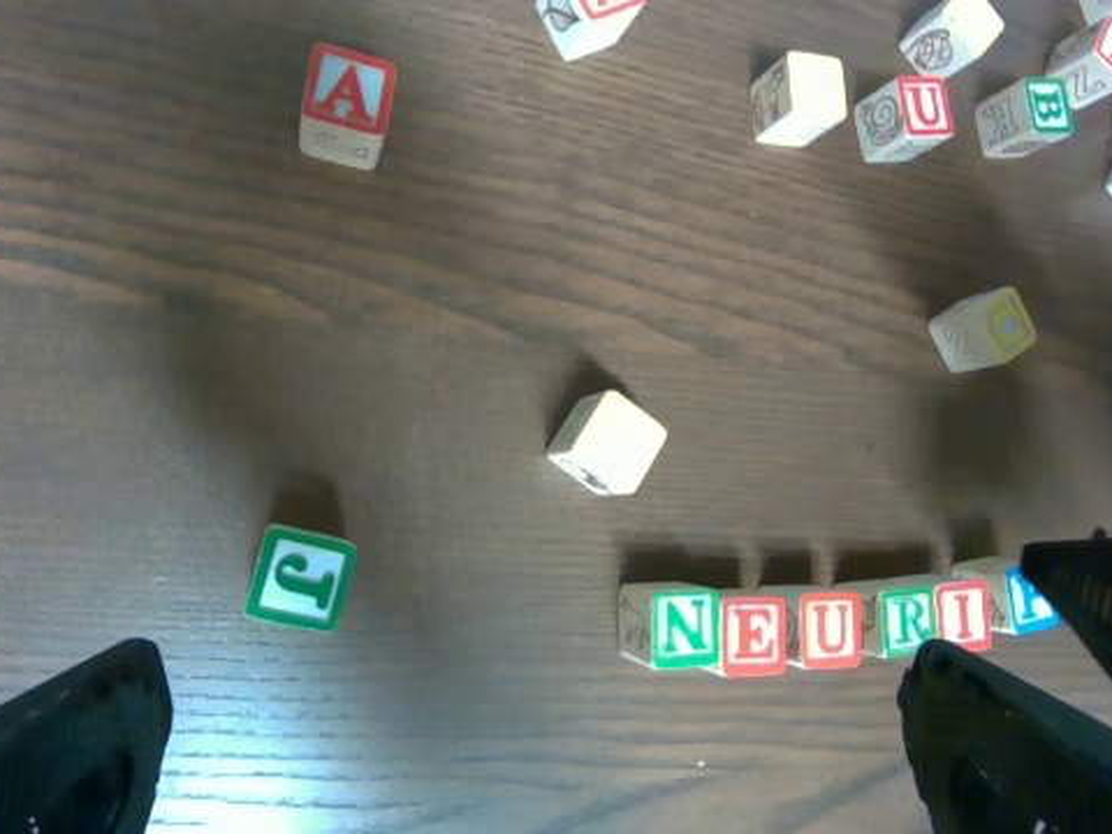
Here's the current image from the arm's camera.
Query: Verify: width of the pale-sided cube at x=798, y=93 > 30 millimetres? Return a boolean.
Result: True
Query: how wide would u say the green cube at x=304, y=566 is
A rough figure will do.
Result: 30 millimetres.
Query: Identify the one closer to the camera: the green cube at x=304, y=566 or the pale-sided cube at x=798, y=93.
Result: The green cube.
